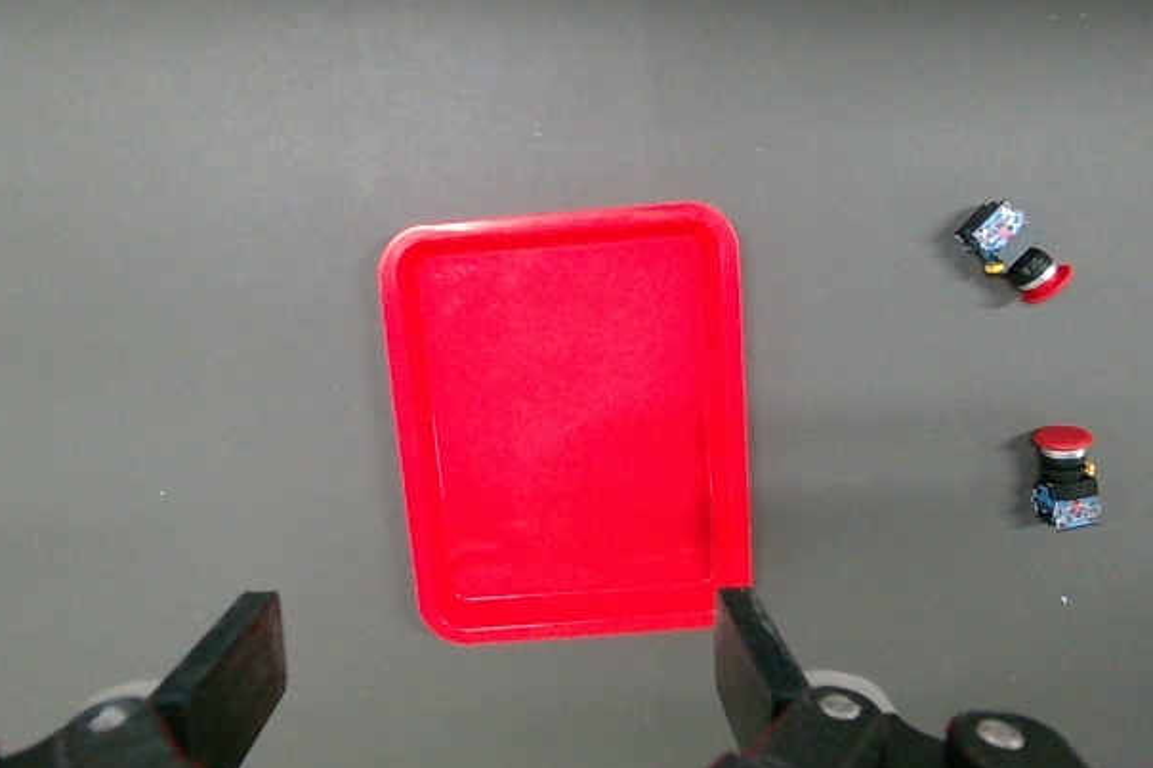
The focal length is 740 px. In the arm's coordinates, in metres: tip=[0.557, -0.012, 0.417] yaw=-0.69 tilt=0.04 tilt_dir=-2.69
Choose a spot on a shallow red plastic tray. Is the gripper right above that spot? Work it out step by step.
Shallow red plastic tray: at (566, 344)
Spot straight below the gripper: (545, 370)
Gap right in the image ≈ 0.016 m
Gap up in the image ≈ 0.020 m
Image right, in the arm's axes = (cos(yaw), sin(yaw)) = (cos(-0.69), sin(-0.69)) = (0.771, -0.637)
Image up, in the arm's axes = (-sin(yaw), cos(yaw)) = (0.637, 0.771)
Move = gap right × image right + gap up × image up = 0.016 × (0.771, -0.637) + 0.020 × (0.637, 0.771) = (0.025, 0.005) m
New position = tip + move = (0.557, -0.012) + (0.025, 0.005) = (0.582, -0.007) m
Length of the move = √(0.025² + 0.005²) = 0.025 m
Lined up (within 0.02 m)? 0.025 ≥ 0.02, so no
